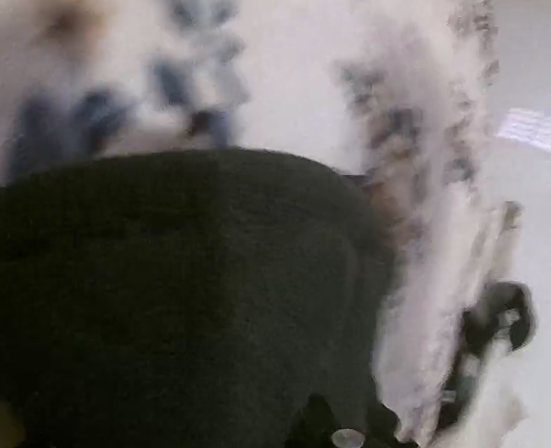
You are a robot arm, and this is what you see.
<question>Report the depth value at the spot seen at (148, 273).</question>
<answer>Roughly 9 centimeters.</answer>
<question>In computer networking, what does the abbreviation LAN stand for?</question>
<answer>Local area network</answer>
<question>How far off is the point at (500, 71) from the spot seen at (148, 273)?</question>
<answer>That's roughly 121 centimeters.</answer>
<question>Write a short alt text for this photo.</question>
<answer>Blurry close-up of dark and floral fabric</answer>
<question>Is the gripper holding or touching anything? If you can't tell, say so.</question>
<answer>Can't tell from this view</answer>
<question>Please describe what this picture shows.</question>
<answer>A blurry close-up shows a large piece of dark fabric in front of pale material with a blue and brown floral pattern, with some dark objects at the lower right.</answer>
